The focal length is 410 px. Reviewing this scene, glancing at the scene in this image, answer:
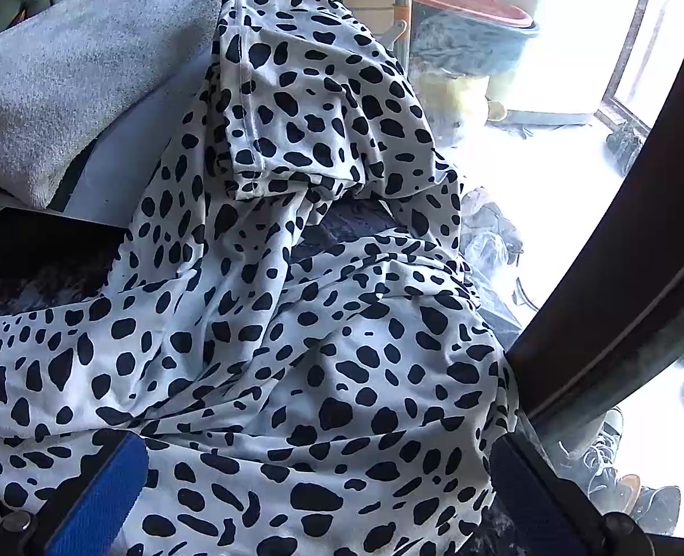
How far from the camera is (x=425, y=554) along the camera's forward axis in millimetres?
162

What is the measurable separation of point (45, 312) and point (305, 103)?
0.199 metres

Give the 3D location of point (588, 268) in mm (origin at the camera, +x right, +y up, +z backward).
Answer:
(114, 7, -166)

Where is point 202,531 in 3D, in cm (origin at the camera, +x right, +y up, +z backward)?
(-5.7, -10.3, -13.8)

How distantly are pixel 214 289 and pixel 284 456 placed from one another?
0.327 ft

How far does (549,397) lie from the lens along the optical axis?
213 millimetres

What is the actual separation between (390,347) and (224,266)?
105mm

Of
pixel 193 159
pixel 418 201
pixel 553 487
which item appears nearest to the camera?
pixel 553 487

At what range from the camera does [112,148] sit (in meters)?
0.235

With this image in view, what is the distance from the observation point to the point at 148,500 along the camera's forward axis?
143 millimetres

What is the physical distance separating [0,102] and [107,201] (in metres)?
0.130

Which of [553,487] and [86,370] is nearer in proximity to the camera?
[553,487]

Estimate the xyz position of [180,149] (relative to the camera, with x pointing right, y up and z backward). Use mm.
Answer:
(-94, 78, -221)

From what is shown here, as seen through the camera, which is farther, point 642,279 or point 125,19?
point 125,19

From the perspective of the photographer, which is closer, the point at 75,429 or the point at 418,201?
the point at 75,429

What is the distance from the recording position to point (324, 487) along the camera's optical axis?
0.545 ft

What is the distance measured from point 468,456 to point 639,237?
0.125 meters

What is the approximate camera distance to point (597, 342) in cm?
17.3

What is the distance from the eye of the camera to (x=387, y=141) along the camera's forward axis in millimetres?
276

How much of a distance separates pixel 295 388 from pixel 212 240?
0.097m

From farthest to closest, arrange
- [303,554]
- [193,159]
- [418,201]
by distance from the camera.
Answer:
[418,201]
[193,159]
[303,554]

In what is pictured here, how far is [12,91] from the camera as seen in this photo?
207 millimetres

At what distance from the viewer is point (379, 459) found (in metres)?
0.183
